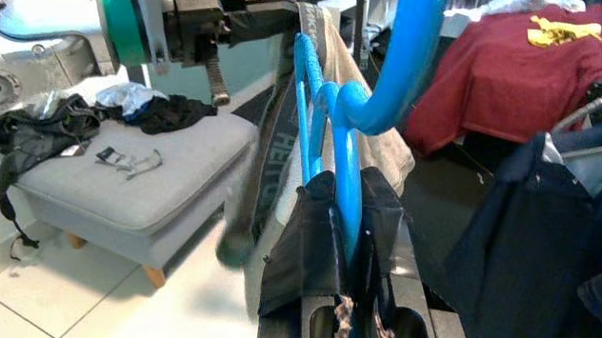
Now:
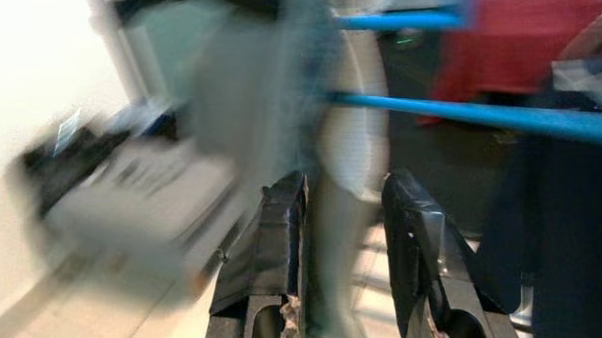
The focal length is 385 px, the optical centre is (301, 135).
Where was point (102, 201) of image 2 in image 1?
[82, 174]
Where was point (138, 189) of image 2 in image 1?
[121, 169]
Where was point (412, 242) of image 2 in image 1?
on the gripper
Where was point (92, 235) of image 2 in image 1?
[66, 206]
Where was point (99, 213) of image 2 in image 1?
[77, 186]
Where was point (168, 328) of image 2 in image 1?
[125, 310]
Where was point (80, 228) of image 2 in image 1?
[55, 197]
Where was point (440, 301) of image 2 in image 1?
on the gripper
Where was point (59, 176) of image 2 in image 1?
[42, 141]
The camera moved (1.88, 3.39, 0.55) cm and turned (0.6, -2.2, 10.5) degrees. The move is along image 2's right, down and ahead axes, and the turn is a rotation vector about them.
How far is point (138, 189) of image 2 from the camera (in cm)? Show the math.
Same point in image 1: (121, 169)
Lens distortion: small
Without the rotation = (121, 169) rotated by (-0.6, 2.2, -10.5) degrees = (148, 203)
Parallax in y = 203 - 189 = 14 px
Pixels from centre = 203 - 135 = 68 px
Depth = (focal length × move down - pixels from centre × move ahead) / parallax = (385 × 3.39 - 68 × 0.55) / 14 = (1305.15 - 37.4) / 14 = 1267.75 / 14 = 90.6 cm
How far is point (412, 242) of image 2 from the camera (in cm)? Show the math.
Same point in image 1: it moves with the camera, so can't triangulate
Depth ≈ 7.4 cm
